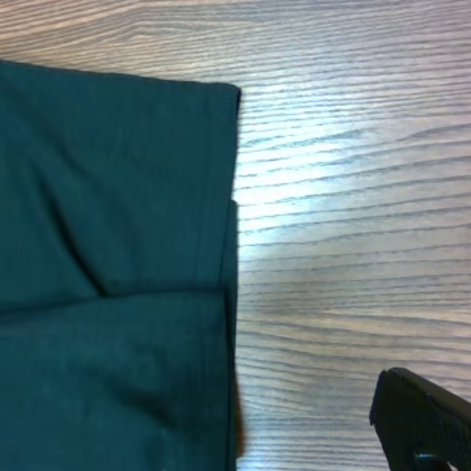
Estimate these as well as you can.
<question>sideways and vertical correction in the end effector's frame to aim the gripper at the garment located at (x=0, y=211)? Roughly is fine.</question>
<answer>14 centimeters to the left / 5 centimeters down</answer>
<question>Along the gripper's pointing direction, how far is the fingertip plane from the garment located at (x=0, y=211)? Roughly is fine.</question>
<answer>24 centimeters</answer>
